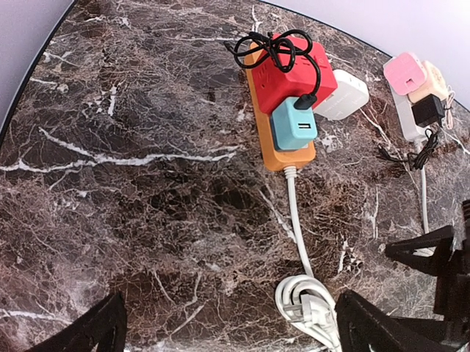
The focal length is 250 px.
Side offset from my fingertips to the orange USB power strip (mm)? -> right: 44
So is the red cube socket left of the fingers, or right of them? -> right
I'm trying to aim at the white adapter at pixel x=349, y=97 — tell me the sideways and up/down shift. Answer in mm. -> right: 128, then up: 68
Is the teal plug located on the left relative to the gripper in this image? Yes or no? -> no
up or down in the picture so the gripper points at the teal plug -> up
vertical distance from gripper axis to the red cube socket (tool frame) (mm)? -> up: 76
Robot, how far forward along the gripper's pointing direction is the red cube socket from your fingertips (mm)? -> 167
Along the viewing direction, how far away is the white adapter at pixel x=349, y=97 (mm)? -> 243
